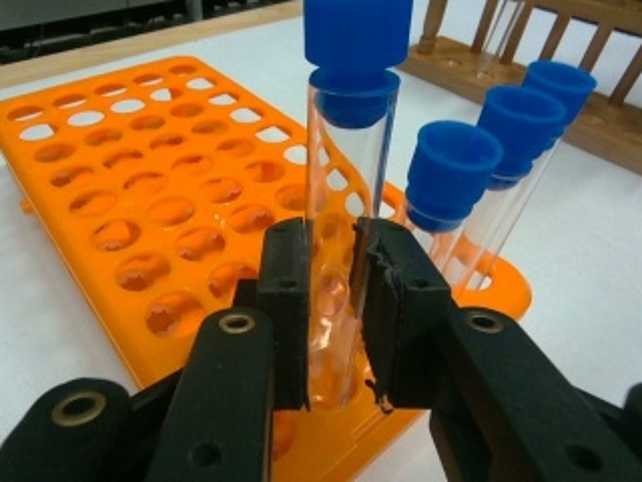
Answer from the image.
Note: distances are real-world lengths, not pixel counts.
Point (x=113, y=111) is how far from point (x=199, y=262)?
Approximately 11.9 cm.
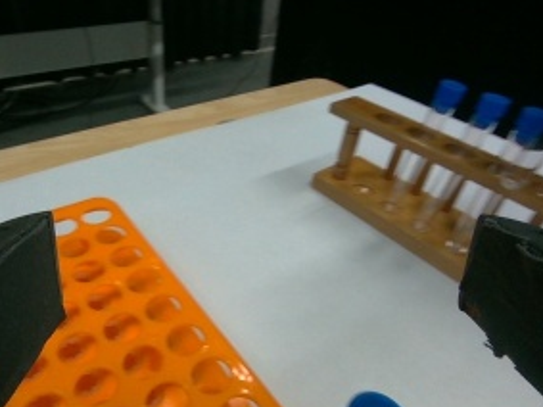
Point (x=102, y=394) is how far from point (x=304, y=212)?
Approximately 24.0 cm.
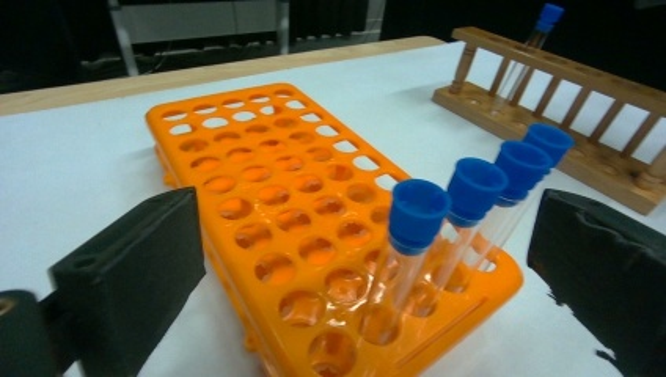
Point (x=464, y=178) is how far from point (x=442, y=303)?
Approximately 6.9 cm.
